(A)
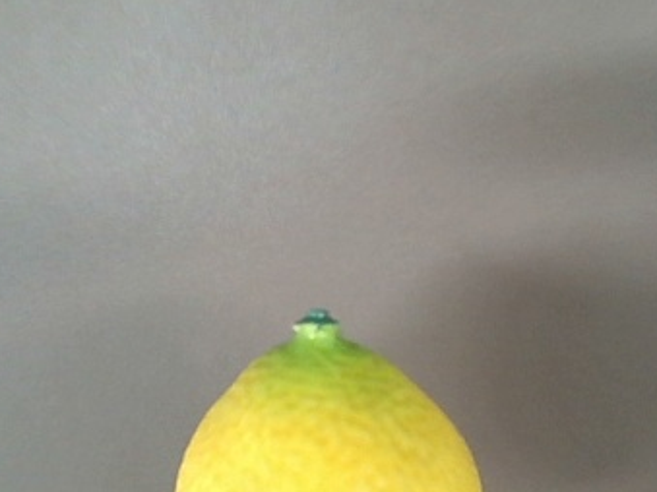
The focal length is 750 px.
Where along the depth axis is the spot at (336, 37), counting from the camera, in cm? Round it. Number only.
25
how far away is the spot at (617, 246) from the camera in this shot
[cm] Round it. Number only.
25
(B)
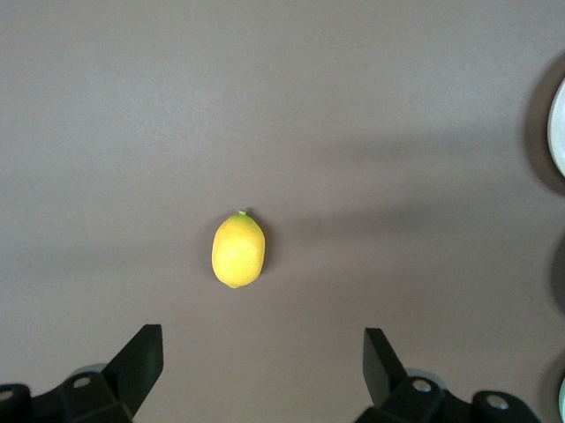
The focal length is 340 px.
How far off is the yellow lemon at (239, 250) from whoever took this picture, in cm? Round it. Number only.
38
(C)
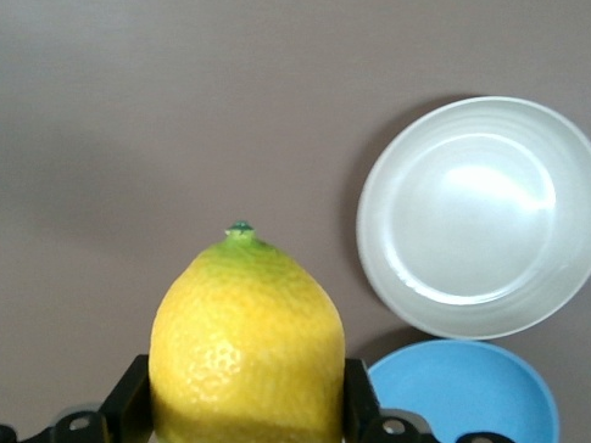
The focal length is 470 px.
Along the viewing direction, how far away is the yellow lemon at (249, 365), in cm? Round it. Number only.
12
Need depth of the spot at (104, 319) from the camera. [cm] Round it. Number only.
41
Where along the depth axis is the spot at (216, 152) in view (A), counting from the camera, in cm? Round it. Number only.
27
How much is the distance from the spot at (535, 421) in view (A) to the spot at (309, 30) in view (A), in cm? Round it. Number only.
16
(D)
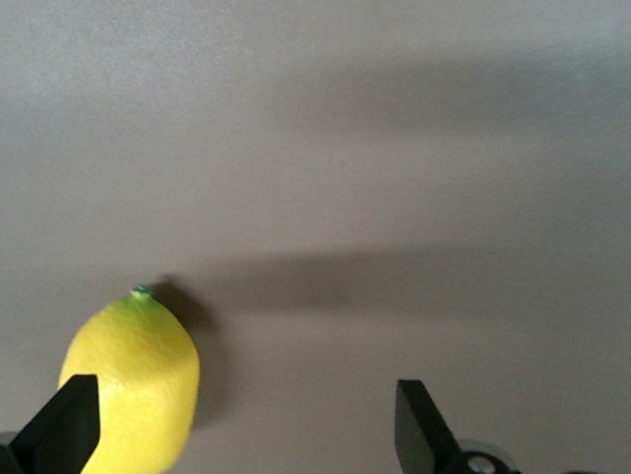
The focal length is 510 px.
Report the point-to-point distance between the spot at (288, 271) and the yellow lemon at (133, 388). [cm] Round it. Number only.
9
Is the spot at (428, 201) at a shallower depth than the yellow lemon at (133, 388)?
no
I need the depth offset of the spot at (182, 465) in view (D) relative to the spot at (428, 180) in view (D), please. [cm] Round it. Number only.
5
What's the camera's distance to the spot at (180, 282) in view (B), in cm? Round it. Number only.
45
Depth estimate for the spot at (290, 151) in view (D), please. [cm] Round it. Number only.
23
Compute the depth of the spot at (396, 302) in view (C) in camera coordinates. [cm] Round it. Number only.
40
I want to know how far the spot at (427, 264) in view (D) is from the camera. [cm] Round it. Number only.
25
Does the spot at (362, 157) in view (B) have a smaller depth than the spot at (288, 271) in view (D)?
no
